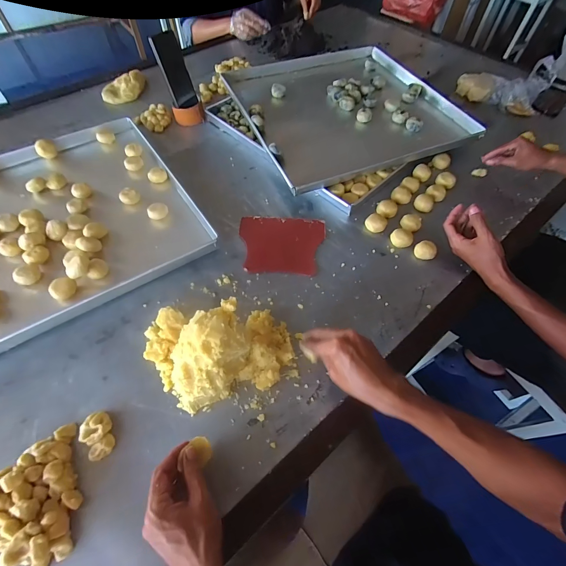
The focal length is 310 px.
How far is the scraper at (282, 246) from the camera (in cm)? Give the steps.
Opposite edges: (238, 233), (325, 237)
Real size parallel to the image plane ≈ 17.2 cm
Apparent size = √((325 - 238)² + (237 - 233)²) = 87 px
Distance from the camera = focal length · real size / apparent size = 310 · 17.2 / 87 = 61.3 cm
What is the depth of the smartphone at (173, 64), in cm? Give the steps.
Opposite edges: (160, 32), (188, 108)
Real size parallel to the image plane ≈ 20.1 cm
Apparent size = √((188 - 160)² + (108 - 32)²) = 81 px
Distance from the camera = focal length · real size / apparent size = 310 · 20.1 / 81 = 76.9 cm
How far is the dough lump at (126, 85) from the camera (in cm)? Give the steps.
Opposite edges: (104, 101), (145, 77)
Real size parallel to the image plane ≈ 13.8 cm
Apparent size = √((145 - 104)² + (101 - 77)²) = 48 px
Distance from the camera = focal length · real size / apparent size = 310 · 13.8 / 48 = 89.1 cm
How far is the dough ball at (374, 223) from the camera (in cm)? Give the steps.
Opposite edges: (366, 217), (384, 229)
Real size parallel to the image plane ≈ 4.5 cm
Apparent size = √((384 - 366)² + (229 - 217)²) = 22 px
Distance from the camera = focal length · real size / apparent size = 310 · 4.5 / 22 = 63.4 cm
